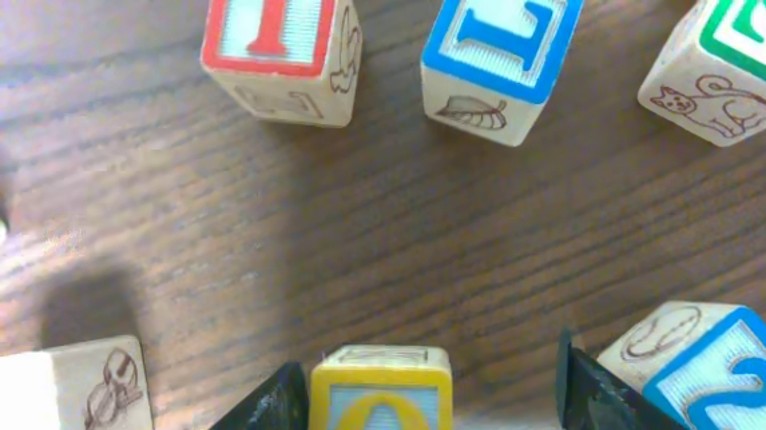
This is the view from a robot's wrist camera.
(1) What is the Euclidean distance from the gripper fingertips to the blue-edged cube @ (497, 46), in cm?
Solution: My estimate: 8.0 cm.
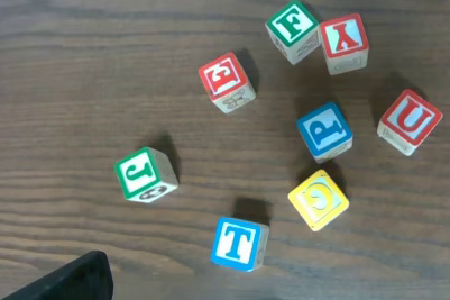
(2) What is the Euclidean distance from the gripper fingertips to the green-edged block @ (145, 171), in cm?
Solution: My estimate: 19.4 cm.
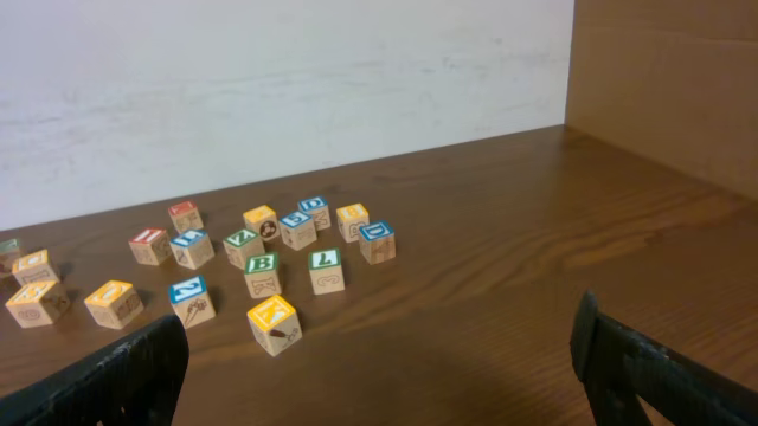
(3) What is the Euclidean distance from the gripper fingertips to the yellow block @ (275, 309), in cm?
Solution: My estimate: 23.4 cm.
